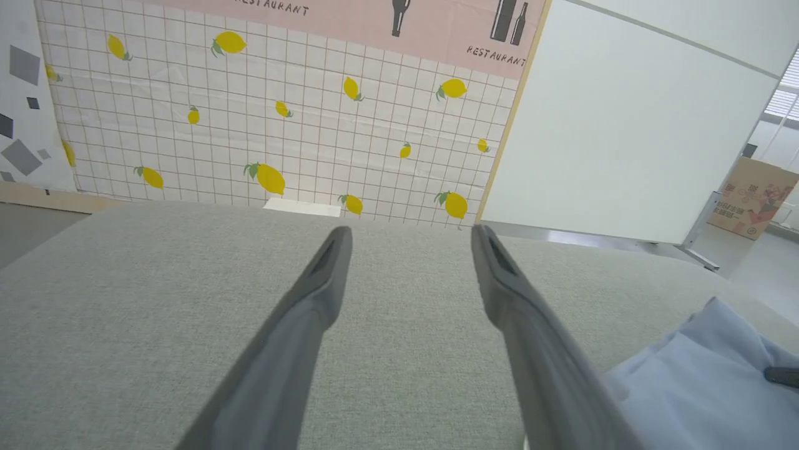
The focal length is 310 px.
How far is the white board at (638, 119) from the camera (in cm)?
118.0
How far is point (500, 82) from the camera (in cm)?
86.2
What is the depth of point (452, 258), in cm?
40.5
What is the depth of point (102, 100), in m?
0.791
